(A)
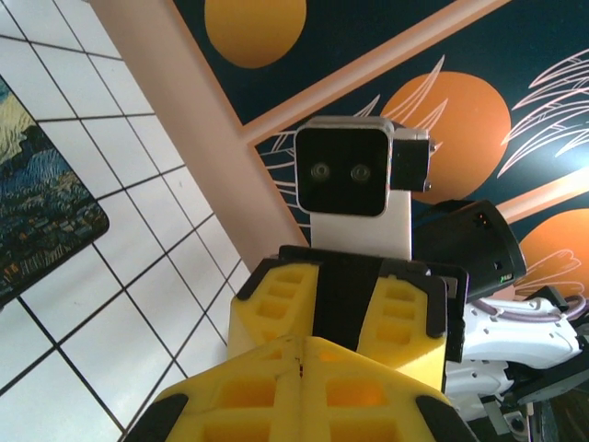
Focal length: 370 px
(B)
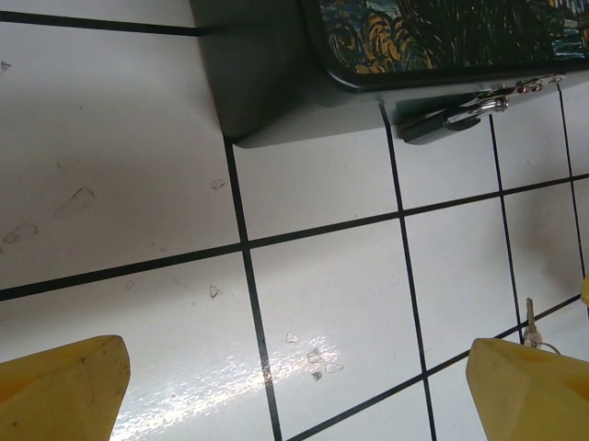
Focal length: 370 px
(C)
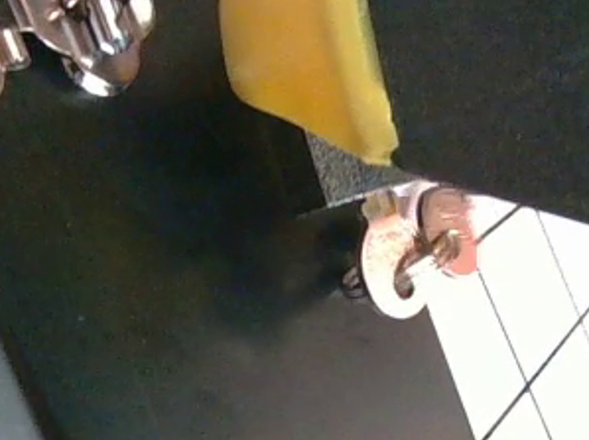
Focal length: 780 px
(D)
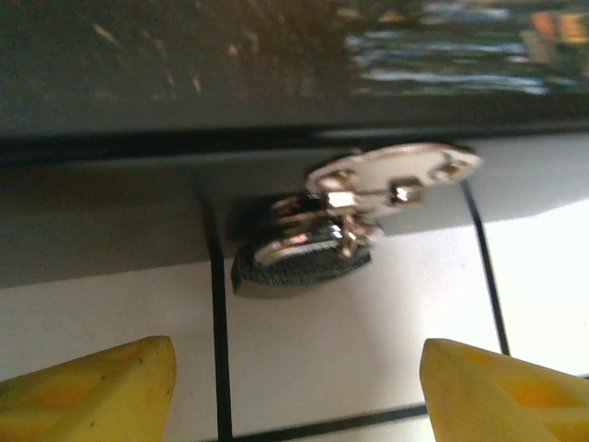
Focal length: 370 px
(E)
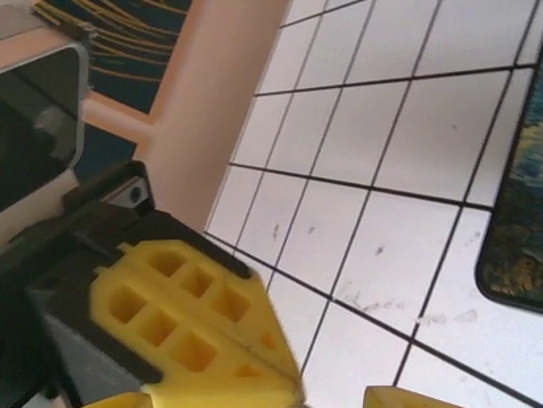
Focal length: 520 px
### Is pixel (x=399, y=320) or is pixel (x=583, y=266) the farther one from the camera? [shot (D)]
pixel (x=583, y=266)

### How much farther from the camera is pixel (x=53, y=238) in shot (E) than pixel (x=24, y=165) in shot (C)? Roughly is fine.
5 centimetres

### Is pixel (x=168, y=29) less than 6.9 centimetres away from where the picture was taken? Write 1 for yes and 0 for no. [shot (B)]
0

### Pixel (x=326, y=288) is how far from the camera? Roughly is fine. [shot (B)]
about 19 centimetres

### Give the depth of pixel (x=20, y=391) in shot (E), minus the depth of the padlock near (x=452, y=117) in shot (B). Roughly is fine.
-3 centimetres

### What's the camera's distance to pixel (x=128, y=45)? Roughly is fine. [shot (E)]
about 71 centimetres

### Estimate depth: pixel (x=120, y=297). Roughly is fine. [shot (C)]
about 11 centimetres

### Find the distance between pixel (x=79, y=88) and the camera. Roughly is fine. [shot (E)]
about 13 centimetres

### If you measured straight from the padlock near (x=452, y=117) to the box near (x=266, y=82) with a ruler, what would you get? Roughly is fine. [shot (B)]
about 11 centimetres

